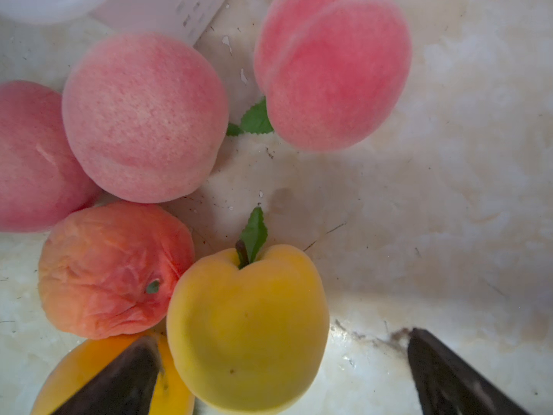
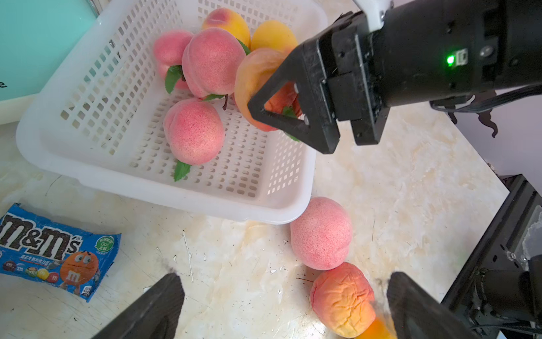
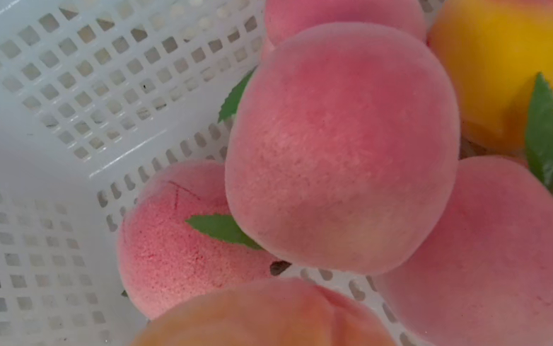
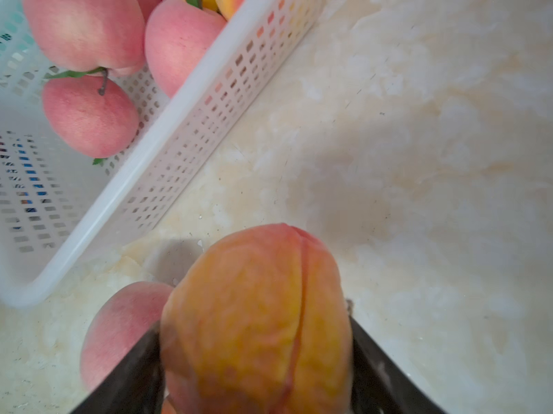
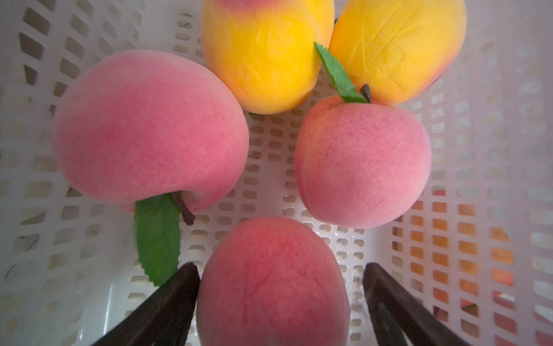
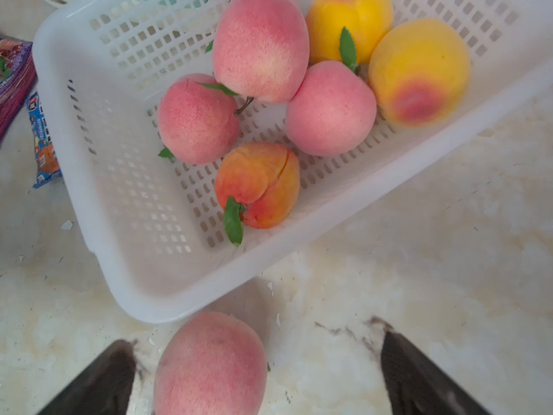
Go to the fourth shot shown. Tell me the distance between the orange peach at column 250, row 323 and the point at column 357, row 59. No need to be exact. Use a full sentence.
The distance of the orange peach at column 250, row 323 from the point at column 357, row 59 is about 9 inches.

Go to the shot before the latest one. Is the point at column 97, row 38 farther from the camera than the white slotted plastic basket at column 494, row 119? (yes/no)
no

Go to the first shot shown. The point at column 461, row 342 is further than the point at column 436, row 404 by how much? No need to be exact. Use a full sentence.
The depth of the point at column 461, row 342 exceeds that of the point at column 436, row 404 by 4 inches.

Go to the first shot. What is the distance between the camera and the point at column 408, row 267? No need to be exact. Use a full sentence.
The camera depth at the point at column 408, row 267 is 7 inches.

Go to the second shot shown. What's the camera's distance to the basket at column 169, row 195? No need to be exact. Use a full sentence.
From the lens, the basket at column 169, row 195 is about 8 inches away.

